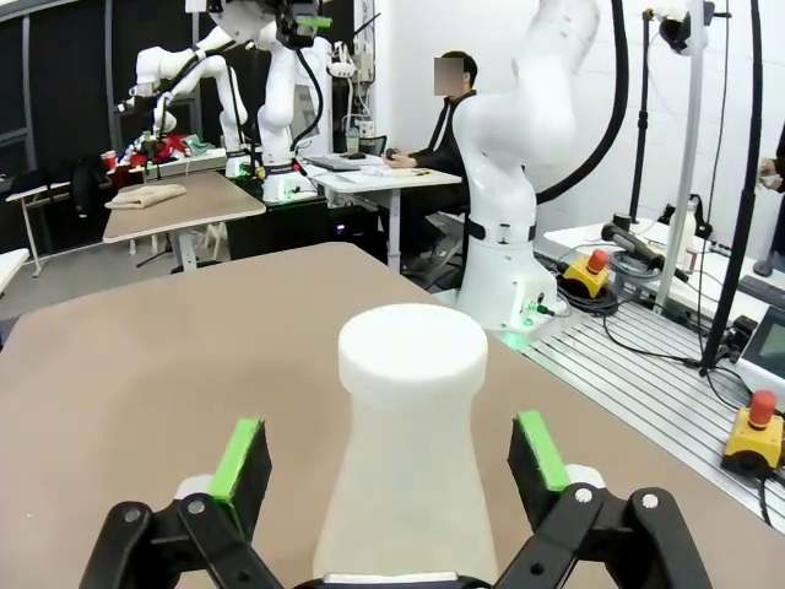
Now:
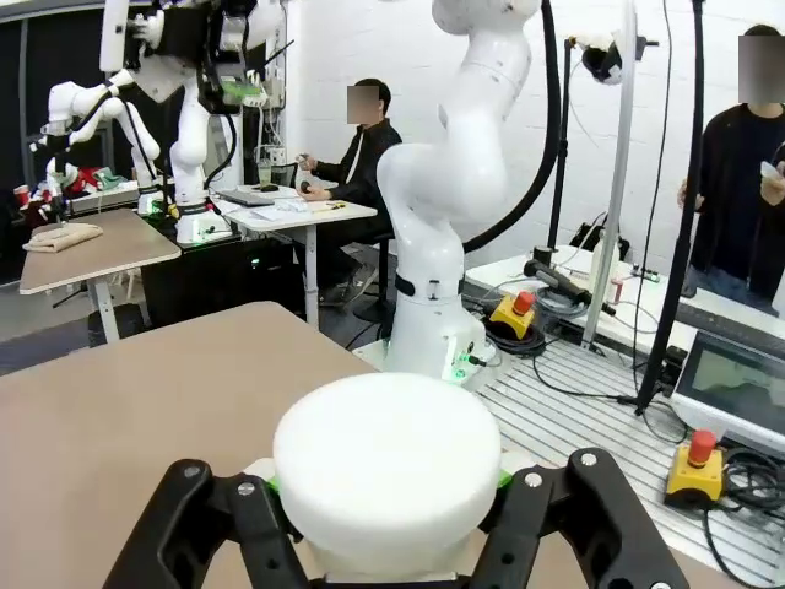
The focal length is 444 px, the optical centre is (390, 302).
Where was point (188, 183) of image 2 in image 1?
[274, 144]
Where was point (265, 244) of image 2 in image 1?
[351, 211]
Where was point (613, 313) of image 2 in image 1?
[686, 280]
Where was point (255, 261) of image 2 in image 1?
[341, 227]
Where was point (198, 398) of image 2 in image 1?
[265, 314]
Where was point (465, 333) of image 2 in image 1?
[535, 281]
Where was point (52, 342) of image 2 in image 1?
hidden
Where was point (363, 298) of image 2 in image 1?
[446, 268]
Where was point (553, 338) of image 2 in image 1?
[626, 299]
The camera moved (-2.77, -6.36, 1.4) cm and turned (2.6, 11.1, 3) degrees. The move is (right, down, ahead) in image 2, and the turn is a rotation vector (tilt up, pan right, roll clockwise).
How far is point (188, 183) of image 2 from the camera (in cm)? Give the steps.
In image 1: (274, 144)
Lens distortion: too large to triangulate
Depth by eye ≈ 147.6 cm
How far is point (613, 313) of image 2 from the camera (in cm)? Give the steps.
In image 1: (686, 280)
Lens distortion: too large to triangulate
Depth by eye ≈ 90.5 cm
